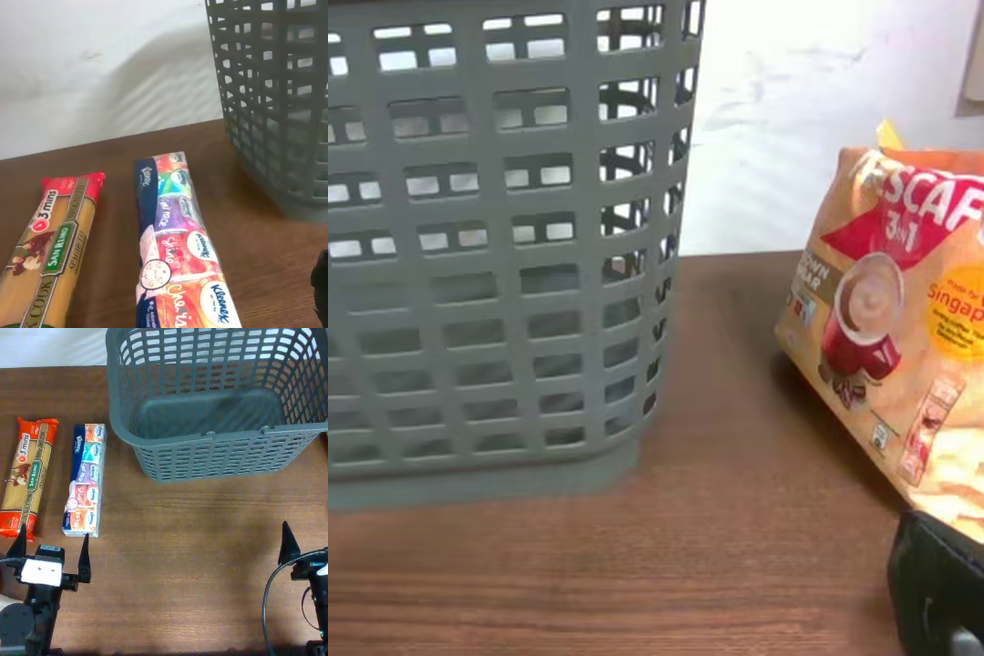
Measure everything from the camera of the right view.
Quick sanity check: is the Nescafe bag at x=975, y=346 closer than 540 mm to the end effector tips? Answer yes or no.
yes
